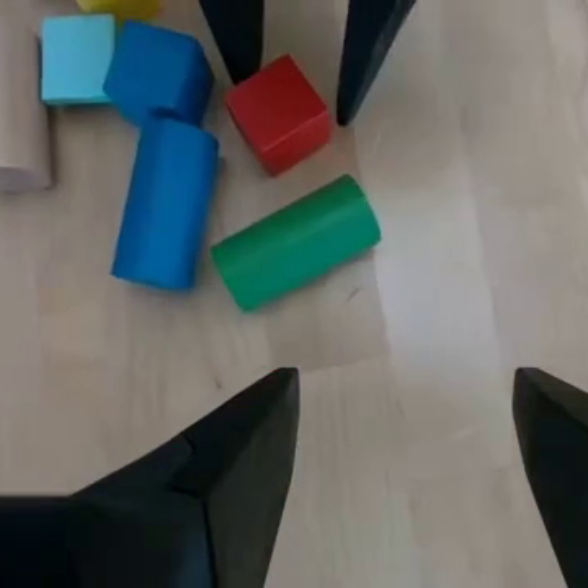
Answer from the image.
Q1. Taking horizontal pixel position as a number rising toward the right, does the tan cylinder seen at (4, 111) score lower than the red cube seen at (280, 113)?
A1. yes

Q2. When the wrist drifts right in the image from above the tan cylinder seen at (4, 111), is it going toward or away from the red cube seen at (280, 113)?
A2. toward

